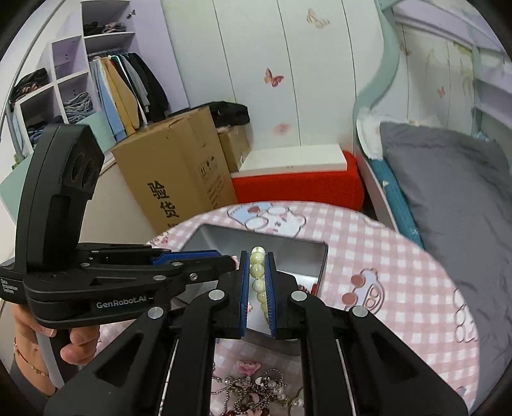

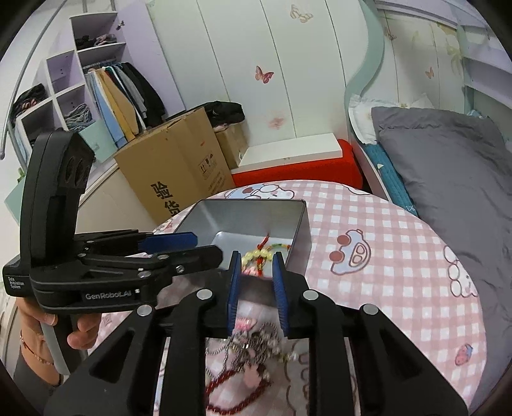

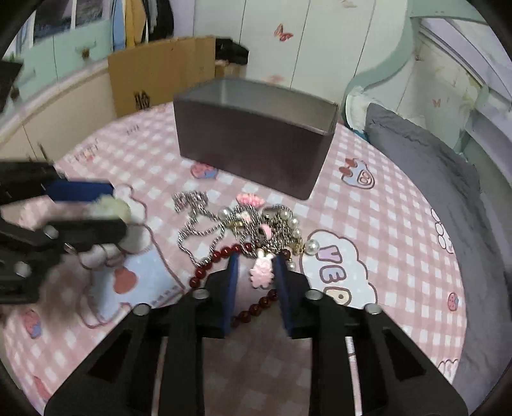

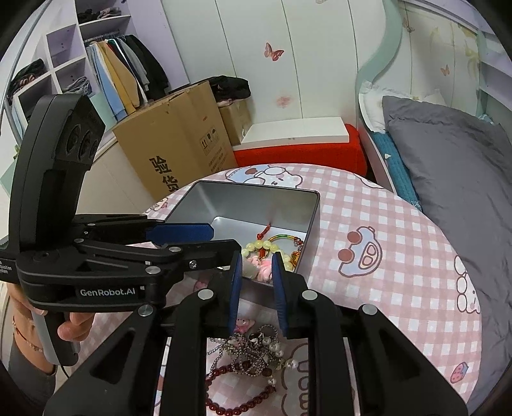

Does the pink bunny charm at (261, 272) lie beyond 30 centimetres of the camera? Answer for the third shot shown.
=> No
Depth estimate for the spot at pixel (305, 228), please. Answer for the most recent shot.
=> 20.9 centimetres
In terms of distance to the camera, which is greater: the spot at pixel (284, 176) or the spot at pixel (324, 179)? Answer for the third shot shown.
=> The spot at pixel (324, 179)
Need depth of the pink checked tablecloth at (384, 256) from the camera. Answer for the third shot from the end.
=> 18.5 centimetres
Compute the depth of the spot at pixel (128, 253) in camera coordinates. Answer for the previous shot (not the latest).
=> 12.0 centimetres
